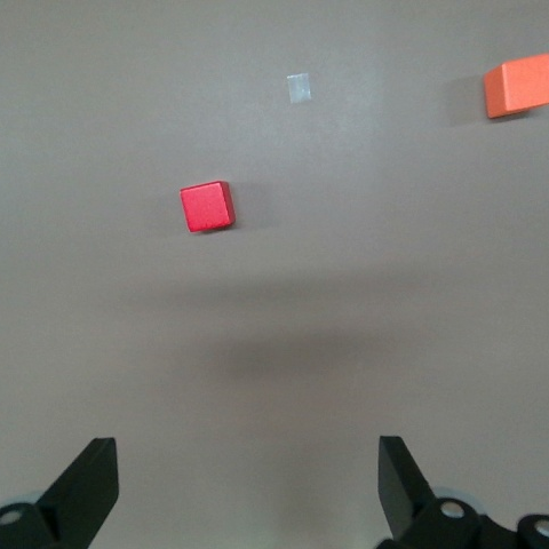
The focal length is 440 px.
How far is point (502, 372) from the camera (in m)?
0.565
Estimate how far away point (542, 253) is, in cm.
53.3
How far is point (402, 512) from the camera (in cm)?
12.3
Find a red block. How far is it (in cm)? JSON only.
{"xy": [208, 200], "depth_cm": 48.9}
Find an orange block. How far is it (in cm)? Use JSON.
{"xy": [518, 86], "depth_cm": 46.1}
